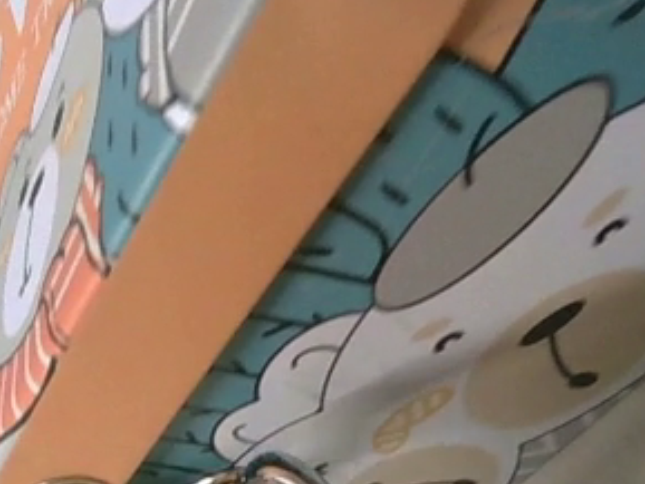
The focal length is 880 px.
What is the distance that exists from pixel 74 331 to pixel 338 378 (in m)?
0.029

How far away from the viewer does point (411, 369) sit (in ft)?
0.316

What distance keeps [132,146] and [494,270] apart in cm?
3.7

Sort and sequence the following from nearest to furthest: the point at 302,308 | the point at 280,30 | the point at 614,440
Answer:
the point at 280,30 < the point at 302,308 < the point at 614,440

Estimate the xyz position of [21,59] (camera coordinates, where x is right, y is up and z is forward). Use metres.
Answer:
(-0.047, 0.029, 0.140)

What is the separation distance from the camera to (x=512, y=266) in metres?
0.087

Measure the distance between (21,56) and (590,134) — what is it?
98 millimetres

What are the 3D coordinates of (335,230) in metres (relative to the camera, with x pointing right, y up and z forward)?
(0.001, 0.001, 0.077)

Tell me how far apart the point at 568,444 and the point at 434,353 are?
37 mm

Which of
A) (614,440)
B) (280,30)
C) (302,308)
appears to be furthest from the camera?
(614,440)

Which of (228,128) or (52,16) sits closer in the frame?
(228,128)

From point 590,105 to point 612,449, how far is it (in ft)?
0.190

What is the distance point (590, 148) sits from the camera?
0.254ft

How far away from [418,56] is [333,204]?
0.016 m

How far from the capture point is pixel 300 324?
0.086m

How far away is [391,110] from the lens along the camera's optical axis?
67 mm

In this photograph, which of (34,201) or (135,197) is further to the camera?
(34,201)

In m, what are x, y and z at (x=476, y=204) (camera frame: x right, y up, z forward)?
(0.014, 0.003, 0.079)

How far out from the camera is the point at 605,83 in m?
0.073

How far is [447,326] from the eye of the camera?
0.092 metres

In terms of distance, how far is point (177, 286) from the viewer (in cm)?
7.5

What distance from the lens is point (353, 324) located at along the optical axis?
88 millimetres

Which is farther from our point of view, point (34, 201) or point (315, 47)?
point (34, 201)
